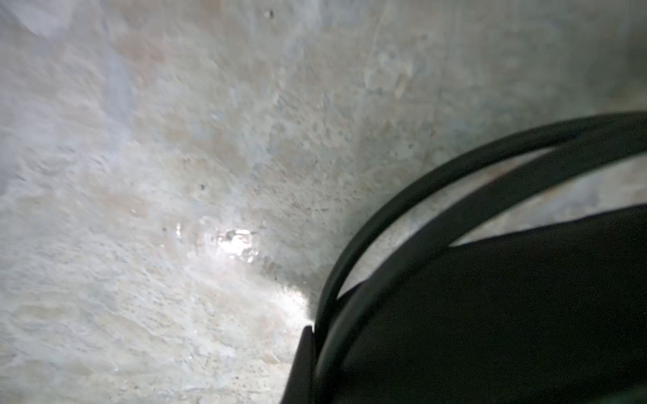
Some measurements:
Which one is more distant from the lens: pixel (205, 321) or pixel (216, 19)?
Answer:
Pixel (205, 321)
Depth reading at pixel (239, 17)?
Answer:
Around 7.0 centimeters
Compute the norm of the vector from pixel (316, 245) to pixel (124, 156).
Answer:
Around 8.1 centimeters
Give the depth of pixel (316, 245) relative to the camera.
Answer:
Around 9.2 centimeters
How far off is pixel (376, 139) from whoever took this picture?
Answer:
Around 7.8 centimeters
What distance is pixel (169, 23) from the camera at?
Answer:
Around 7.2 centimeters
